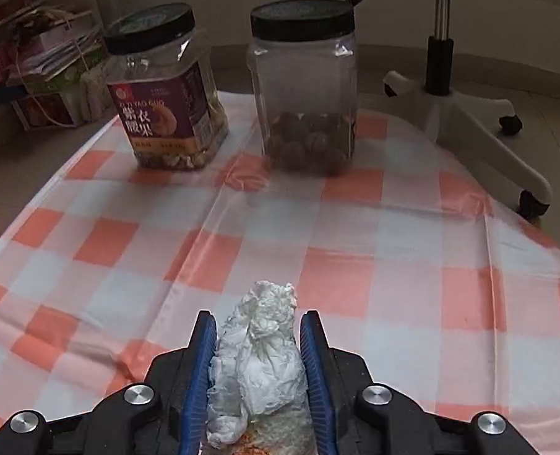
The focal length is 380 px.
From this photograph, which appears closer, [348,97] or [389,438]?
[389,438]

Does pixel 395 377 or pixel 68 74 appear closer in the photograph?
pixel 395 377

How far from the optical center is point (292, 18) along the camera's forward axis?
0.278m

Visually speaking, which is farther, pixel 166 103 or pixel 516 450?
pixel 166 103

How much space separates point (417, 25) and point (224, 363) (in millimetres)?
1223

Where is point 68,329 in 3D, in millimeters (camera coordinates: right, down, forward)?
(-177, 86, 278)

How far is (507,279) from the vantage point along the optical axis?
265 mm

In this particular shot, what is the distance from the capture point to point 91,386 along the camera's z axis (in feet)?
0.791

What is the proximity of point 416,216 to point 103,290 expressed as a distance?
0.283 metres

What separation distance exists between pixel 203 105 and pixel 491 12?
104.7 cm

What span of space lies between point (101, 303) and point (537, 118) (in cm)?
115.9

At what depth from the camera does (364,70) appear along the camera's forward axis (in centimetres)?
115.8

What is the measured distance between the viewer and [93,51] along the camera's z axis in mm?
1072

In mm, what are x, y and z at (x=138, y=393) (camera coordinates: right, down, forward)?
(-31, 37, 75)

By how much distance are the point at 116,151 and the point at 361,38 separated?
948 mm

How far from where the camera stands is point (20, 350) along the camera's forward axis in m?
0.263

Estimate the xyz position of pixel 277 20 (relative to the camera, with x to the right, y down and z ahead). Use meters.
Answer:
(0.000, -0.169, 0.281)

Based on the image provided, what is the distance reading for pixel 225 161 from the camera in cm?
41.0

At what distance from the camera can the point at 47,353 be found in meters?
0.262

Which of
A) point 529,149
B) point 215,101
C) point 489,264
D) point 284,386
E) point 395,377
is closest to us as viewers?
point 284,386

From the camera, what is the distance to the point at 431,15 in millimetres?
981

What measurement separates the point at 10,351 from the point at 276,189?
0.970 feet

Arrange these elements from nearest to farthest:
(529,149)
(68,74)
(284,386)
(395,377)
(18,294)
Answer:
(284,386) < (395,377) < (18,294) < (529,149) < (68,74)
